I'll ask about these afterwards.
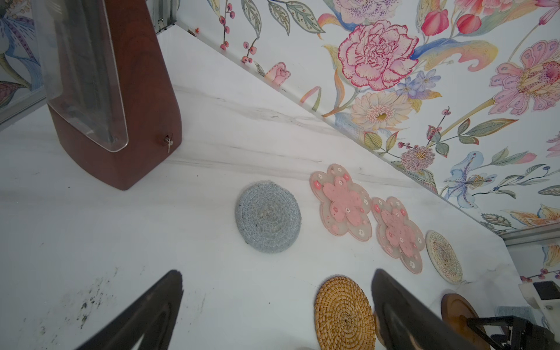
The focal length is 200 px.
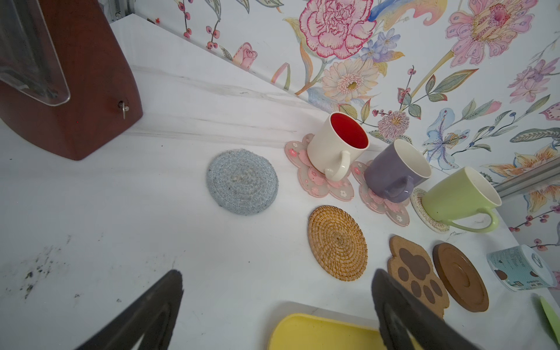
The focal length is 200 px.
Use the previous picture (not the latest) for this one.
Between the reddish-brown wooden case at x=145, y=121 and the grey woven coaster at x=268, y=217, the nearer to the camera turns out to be the reddish-brown wooden case.
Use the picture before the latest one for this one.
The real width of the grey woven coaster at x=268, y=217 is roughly 10.8 centimetres.
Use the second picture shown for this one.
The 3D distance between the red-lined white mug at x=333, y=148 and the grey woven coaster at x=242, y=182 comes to 15.8 centimetres.
